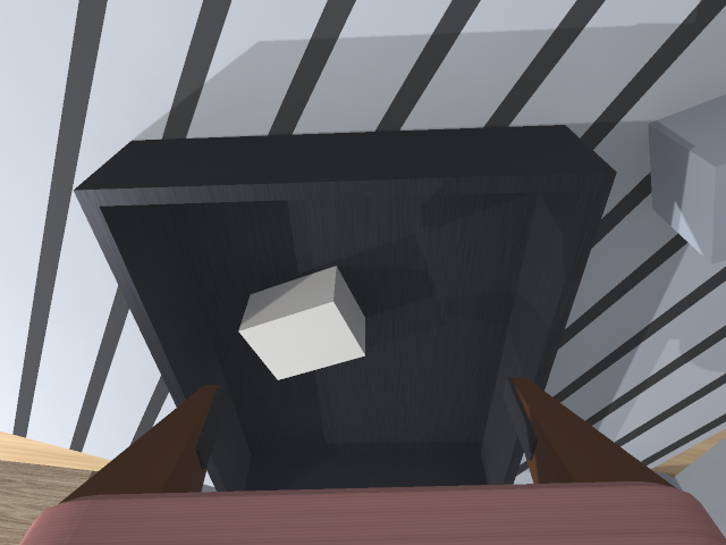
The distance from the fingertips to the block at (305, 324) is 3.9cm.
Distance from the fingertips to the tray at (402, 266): 5.7cm.
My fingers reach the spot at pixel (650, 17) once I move 8.7cm right, 11.1cm up and 4.3cm forward.
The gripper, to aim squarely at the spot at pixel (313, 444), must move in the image down.
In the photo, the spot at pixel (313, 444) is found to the left of the gripper.
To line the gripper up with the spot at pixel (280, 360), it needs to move 3.5cm left.
